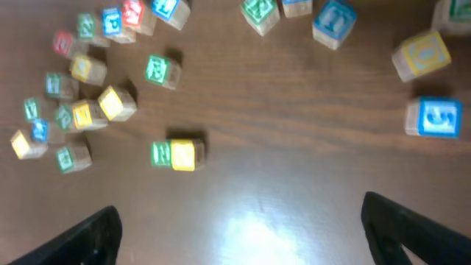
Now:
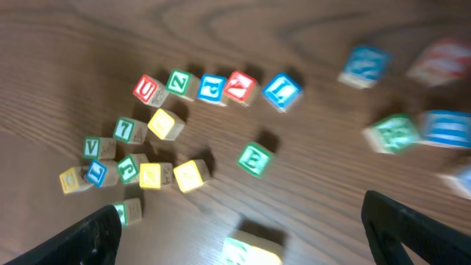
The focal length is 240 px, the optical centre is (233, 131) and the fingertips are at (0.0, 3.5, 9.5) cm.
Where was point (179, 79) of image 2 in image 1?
[87, 26]
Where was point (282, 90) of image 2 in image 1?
[167, 3]
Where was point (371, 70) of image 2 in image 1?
out of view
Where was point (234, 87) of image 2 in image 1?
[130, 16]
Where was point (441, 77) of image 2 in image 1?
out of view
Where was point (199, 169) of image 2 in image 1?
[118, 96]
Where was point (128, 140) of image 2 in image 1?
[59, 94]
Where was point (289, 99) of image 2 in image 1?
[174, 9]
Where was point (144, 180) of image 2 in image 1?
[78, 121]
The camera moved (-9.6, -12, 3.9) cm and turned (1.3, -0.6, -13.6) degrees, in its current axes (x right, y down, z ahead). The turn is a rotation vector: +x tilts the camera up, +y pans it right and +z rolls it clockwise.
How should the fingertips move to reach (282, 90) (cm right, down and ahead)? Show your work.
In image 1: (167, 3)
Lens distortion: small
Corrected for the turn = (167, 3) rotated by (-1.3, 0.6, 13.6) degrees = (201, -1)
Disparity in y = -1 - 90 = -91 px
Pixels from centre = -1 - 131 = -132 px
Depth = (focal length × move down - pixels from centre × move ahead) / disparity = (240 × (-12) - (-132) × 3.9) / (-91) = (-2880 - (-514.8)) / (-91) = -2365.2 / (-91) = 26.0 cm
Right of the camera = (x - centre x) × depth / focal length = (282 - 233) × 26.0 / 240 = 5.3 cm
Down from the camera = (y - centre y) × depth / focal length = (90 - 131) × 26.0 / 240 = -4.4 cm
From the fingertips = (right, down, depth) - fingertips = (5.3, -4.4, 26.0) - (0.0, 3.5, 9.5) = (5.3, -7.9, 16.5) cm
Between the fingers? no
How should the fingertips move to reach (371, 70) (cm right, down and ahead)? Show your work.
In image 1: out of view, so can't triangulate
Depth ≈ 23.7 cm
Right of the camera ≈ 13.8 cm
Down from the camera ≈ -6.1 cm
From the fingertips = (right, down, depth) - fingertips = (13.8, -6.1, 23.7) - (0.0, 3.5, 9.5) = (13.8, -9.6, 14.2) cm
Between the fingers? no
